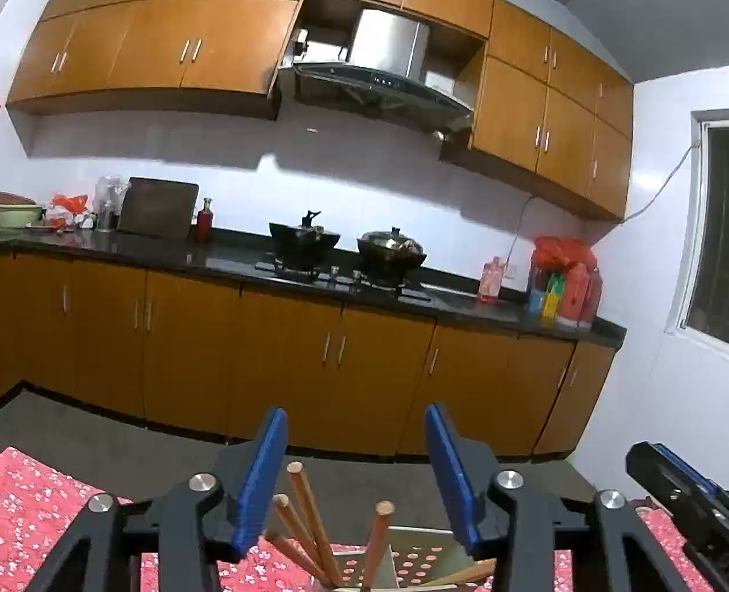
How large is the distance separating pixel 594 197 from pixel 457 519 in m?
2.100

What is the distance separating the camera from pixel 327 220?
70.70 inches

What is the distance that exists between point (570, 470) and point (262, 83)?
254.2 cm

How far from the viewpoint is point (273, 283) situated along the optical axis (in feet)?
4.112

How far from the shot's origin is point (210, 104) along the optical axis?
4.729 ft

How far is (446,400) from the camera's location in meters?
1.485

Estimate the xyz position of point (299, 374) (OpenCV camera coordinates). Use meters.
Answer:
(-0.249, 0.301, 1.343)

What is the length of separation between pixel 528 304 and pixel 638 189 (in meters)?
1.031

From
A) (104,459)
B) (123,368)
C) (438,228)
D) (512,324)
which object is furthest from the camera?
(438,228)

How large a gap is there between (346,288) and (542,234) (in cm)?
140.8

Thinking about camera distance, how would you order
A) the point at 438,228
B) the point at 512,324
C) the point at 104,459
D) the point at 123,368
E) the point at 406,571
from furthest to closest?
the point at 438,228, the point at 512,324, the point at 123,368, the point at 104,459, the point at 406,571

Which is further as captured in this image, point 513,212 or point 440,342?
point 513,212

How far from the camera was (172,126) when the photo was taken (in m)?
1.554

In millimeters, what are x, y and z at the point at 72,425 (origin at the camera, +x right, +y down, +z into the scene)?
(-1265, 533, 1085)

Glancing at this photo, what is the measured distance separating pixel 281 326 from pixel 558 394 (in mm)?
1401

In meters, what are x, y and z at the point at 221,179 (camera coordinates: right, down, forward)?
(-0.723, -0.604, 1.662)

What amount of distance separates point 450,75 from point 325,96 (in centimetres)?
78.0

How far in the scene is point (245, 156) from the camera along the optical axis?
166.3 centimetres

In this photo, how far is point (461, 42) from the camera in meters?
1.459

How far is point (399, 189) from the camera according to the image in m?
1.832

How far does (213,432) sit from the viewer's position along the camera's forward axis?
133.5 cm

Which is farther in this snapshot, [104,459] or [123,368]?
[123,368]
